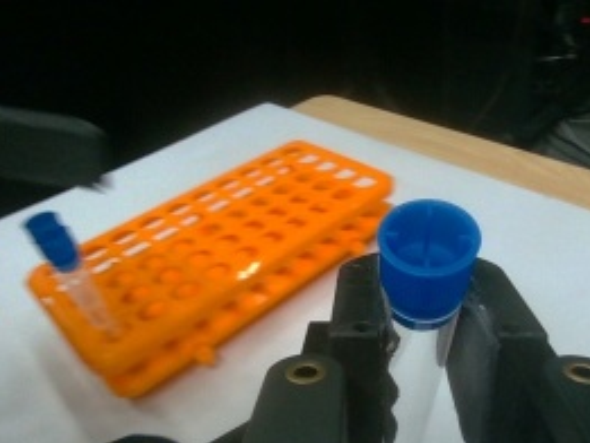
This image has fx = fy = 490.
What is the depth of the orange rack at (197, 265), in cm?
32.3
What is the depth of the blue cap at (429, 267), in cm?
7.4
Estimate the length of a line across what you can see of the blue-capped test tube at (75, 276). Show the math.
Actual size ≈ 7.3 cm
Opposite edges: (39, 215), (109, 334)
Size in the image = √((109 − 39)² + (334 − 215)²) = 138 px
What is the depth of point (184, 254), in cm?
32.7
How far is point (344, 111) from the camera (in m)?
0.648
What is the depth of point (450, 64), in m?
1.504
